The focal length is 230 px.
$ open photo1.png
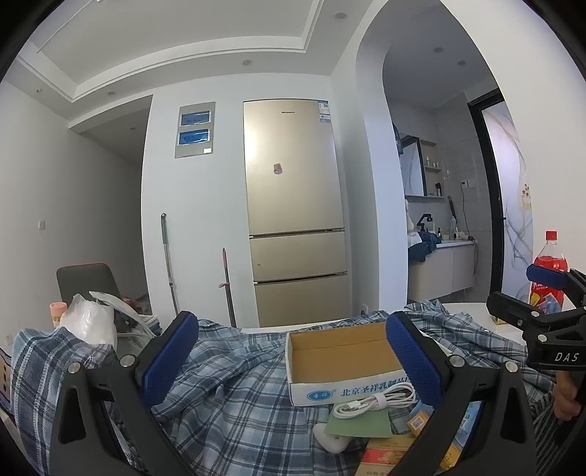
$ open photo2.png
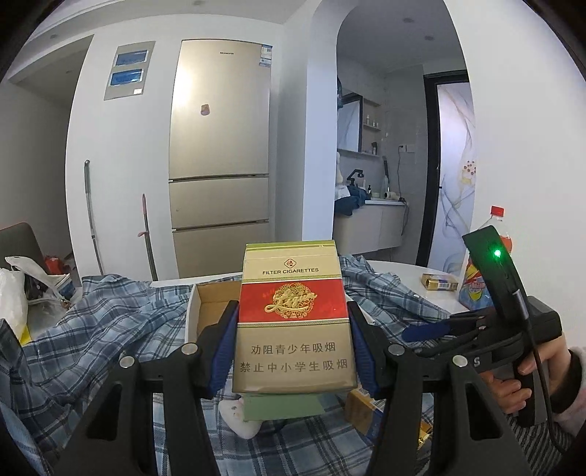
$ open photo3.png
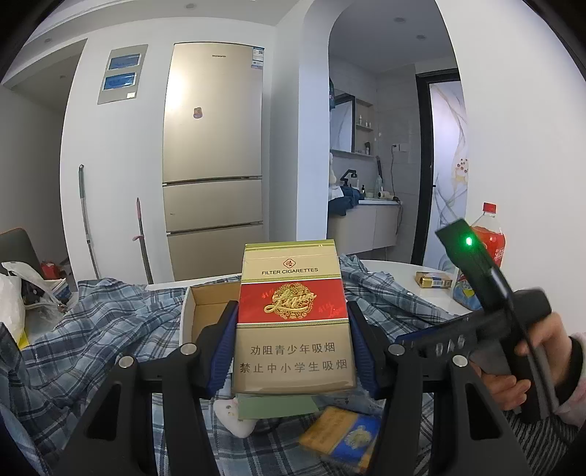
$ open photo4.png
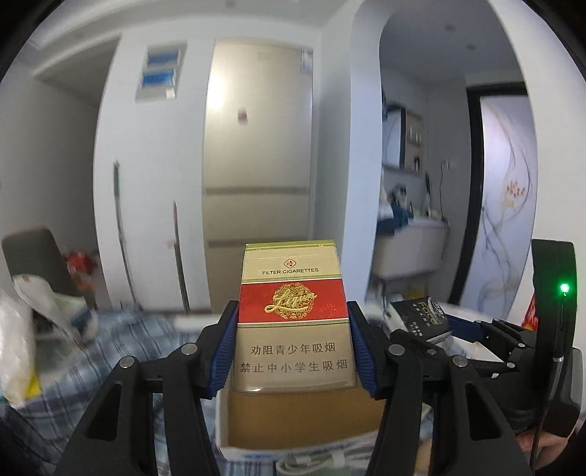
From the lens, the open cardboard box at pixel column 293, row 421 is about 0.22 metres away.
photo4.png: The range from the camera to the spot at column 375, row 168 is 1.26 metres.
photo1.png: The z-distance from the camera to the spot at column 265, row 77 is 1.62 metres.
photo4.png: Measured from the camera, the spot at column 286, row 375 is 0.08 metres away.
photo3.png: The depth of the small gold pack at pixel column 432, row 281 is 0.45 metres.
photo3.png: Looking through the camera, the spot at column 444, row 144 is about 1.51 metres away.
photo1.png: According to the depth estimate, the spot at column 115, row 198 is 2.52 metres from the camera.
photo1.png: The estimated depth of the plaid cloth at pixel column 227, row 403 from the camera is 0.25 metres.
